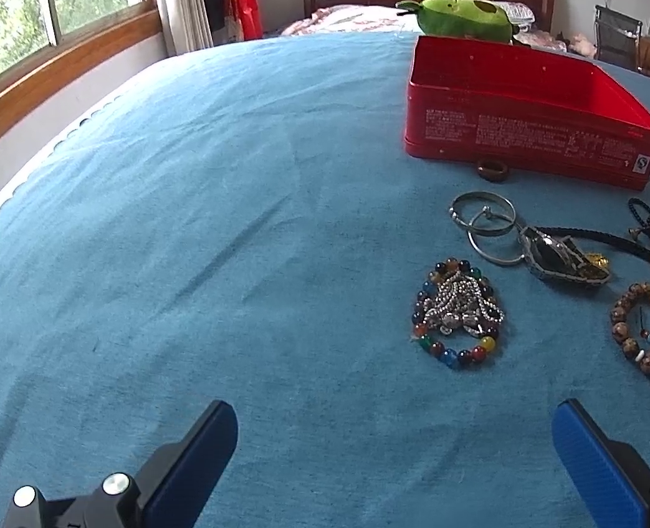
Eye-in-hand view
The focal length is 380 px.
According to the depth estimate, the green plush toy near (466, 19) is 556 millimeters from the camera.
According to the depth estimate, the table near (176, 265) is 263 millimeters from the camera.
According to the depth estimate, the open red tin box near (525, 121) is 266 millimeters from the camera.
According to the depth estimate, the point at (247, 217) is 288 millimeters from the camera.
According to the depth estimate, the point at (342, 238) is 260 millimeters from the camera.
